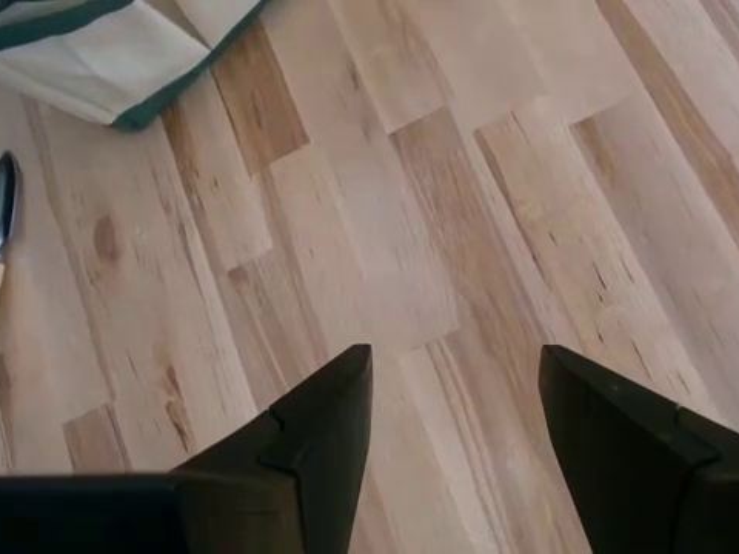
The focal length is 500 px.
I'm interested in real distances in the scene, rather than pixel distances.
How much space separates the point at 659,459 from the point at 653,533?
0.035 feet

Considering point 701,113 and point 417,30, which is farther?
point 417,30

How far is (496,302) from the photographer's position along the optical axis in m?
0.260

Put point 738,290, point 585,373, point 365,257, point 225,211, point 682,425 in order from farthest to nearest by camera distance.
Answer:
point 225,211 > point 365,257 > point 738,290 > point 585,373 > point 682,425

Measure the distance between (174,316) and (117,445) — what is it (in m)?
0.087

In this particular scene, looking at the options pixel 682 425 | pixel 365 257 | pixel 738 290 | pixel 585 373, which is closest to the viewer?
pixel 682 425

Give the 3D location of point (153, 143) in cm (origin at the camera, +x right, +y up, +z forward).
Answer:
(-14.2, 8.8, 34.5)

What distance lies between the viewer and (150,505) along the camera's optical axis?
0.036m

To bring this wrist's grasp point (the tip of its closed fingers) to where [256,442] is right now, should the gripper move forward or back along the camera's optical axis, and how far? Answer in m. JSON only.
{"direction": "back", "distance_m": 0.042}

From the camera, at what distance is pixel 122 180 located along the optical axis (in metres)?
0.349

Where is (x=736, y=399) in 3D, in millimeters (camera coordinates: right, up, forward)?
(173, -58, 218)

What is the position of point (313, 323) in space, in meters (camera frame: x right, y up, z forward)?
(-0.031, -0.027, 0.291)

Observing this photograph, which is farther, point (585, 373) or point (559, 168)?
point (559, 168)

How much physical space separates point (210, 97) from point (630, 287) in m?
0.280

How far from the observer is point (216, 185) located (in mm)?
325

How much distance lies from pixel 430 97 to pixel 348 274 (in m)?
0.112

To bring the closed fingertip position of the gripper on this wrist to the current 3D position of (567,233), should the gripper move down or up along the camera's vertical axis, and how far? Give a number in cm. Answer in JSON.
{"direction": "up", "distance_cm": 4.2}

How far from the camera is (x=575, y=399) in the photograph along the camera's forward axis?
0.084 m

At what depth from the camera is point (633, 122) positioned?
24.8cm

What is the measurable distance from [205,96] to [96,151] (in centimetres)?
8.9

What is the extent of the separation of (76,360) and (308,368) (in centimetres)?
16.3

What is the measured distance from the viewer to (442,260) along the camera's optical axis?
272mm

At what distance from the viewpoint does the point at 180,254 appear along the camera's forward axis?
326 millimetres

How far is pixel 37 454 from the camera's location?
0.341 m

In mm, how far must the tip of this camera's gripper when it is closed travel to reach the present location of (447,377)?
161

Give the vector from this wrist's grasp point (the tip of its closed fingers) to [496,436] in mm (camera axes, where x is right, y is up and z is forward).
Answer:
(44, -63, 144)

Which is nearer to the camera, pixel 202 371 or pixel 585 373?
pixel 585 373
